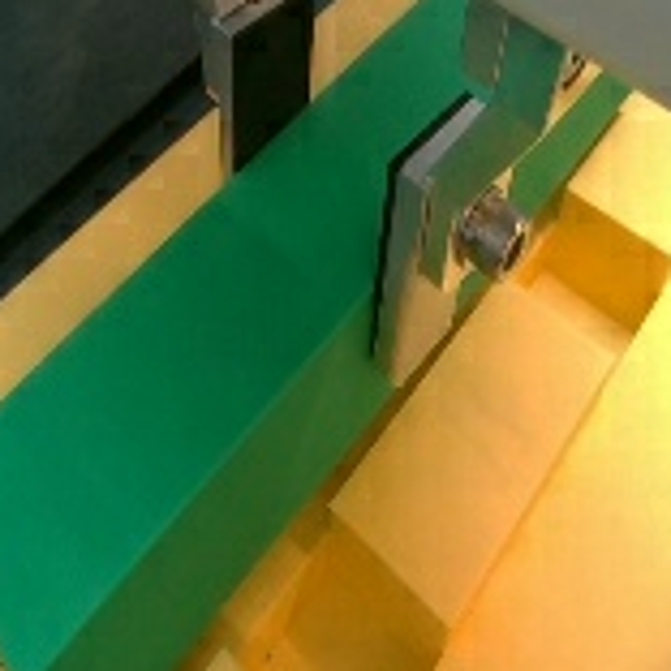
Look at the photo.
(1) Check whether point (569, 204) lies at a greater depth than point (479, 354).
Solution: yep
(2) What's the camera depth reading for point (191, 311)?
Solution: 0.122 m
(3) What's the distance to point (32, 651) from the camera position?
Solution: 0.092 m
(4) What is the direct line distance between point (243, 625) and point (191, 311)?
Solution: 0.057 m
